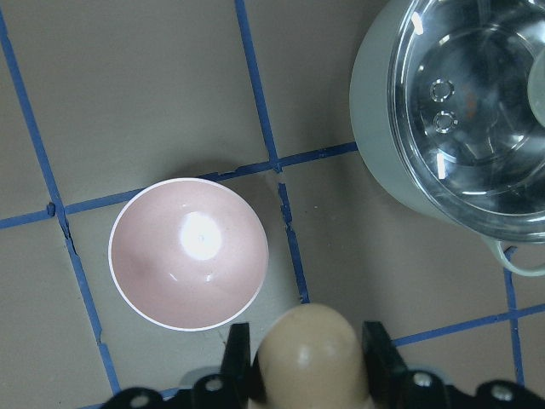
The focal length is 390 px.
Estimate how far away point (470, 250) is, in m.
0.453
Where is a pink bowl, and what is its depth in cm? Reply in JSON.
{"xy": [188, 249], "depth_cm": 42.7}
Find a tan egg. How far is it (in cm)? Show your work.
Position in the image: (309, 354)
Endpoints: (258, 356), (362, 356)
Size in pixels = 362 − 258 = 104 px
Physical size ≈ 3.8 cm
Distance = focal length × physical size ÷ size in pixels = 390 × 3.8 ÷ 104 = 14.2 cm
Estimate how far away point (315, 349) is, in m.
0.138
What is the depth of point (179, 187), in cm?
37.6
